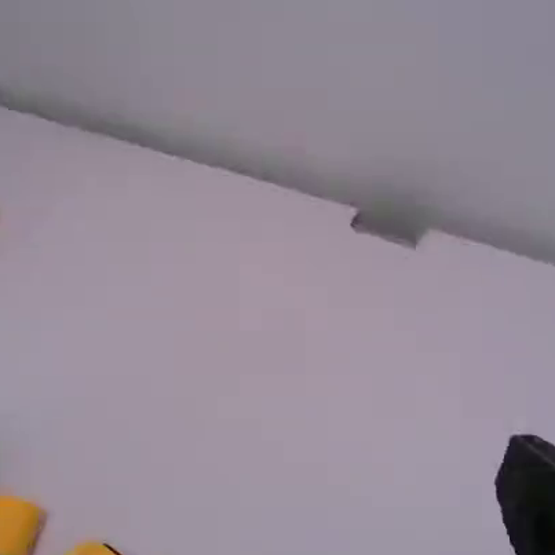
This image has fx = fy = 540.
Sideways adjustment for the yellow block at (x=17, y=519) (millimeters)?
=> left: 132mm
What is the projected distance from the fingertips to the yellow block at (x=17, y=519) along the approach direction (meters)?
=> roughly 0.147m
